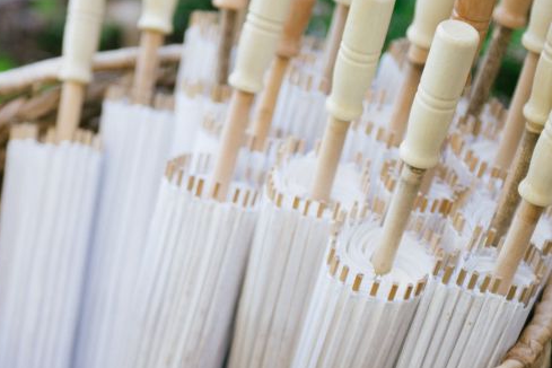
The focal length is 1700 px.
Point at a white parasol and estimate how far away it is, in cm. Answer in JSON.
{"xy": [125, 190], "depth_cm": 133.2}
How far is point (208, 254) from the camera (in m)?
1.180
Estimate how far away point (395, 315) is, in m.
1.099
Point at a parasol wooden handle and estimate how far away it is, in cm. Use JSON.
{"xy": [428, 128], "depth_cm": 101.5}
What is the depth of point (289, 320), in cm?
118.0
